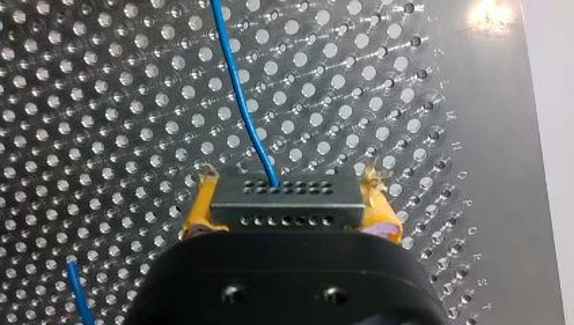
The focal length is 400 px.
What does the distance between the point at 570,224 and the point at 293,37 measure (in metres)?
0.220

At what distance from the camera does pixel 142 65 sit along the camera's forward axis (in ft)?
0.914

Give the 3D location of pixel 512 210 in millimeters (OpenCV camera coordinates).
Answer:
(149, 28, 268)

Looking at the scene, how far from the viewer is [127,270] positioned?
324 mm

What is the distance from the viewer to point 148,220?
310 mm

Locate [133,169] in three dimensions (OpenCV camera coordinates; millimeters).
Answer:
(-113, 2, 302)

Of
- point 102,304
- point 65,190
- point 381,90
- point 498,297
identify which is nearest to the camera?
point 381,90

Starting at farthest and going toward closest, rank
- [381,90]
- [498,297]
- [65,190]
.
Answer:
[65,190] > [498,297] > [381,90]

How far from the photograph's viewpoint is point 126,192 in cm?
30.6

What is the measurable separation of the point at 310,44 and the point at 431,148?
10.3 cm

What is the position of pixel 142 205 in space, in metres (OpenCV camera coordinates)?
(-0.108, 0.029, 0.307)

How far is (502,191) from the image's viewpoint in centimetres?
26.6

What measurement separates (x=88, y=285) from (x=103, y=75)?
0.562ft

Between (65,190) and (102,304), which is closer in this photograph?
(65,190)

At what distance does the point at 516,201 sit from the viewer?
0.874ft

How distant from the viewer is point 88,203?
1.028 feet

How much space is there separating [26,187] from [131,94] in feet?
0.395

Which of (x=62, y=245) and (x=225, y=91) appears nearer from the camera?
(x=225, y=91)

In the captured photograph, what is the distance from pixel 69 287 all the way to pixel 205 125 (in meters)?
0.186

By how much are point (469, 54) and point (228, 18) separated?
0.152 m

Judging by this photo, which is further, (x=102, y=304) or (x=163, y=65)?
(x=102, y=304)

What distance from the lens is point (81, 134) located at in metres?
0.300

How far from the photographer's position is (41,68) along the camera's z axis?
0.290m
